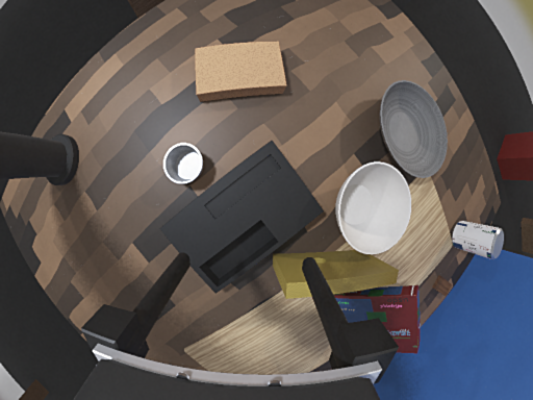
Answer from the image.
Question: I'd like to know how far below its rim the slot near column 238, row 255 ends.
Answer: 0.03 m

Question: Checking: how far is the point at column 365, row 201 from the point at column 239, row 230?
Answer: 0.21 m

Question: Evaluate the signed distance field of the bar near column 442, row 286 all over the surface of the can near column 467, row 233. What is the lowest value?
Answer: 0.08 m

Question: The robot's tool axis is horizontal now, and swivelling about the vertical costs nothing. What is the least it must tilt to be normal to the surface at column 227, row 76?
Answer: 90°

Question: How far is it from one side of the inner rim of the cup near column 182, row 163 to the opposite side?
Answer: 0.05 m

